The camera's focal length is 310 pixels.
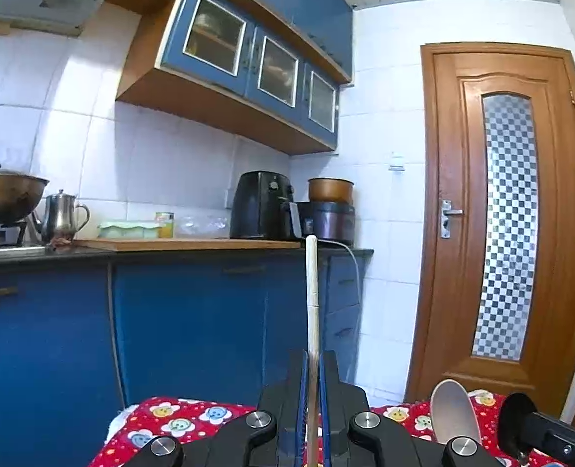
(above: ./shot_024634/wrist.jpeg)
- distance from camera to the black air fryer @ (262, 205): 1.18 m.
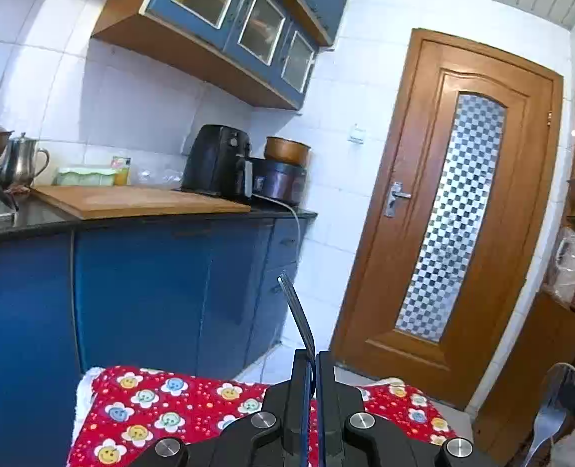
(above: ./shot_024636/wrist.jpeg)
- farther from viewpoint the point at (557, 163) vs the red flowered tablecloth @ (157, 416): The point at (557, 163).
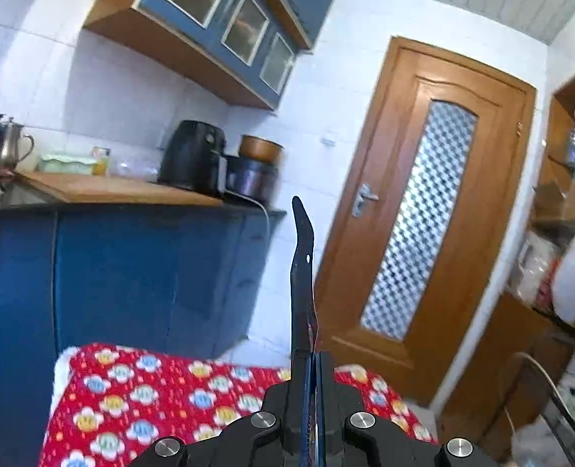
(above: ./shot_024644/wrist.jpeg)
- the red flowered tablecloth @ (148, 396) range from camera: 0.36 m.
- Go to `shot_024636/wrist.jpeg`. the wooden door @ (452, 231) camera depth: 1.34 m.
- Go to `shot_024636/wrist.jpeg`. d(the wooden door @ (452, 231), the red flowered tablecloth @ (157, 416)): 1.42 m.
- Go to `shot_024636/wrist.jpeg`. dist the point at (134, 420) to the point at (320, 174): 1.44 m.
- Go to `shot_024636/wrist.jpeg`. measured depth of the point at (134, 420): 0.32 m.
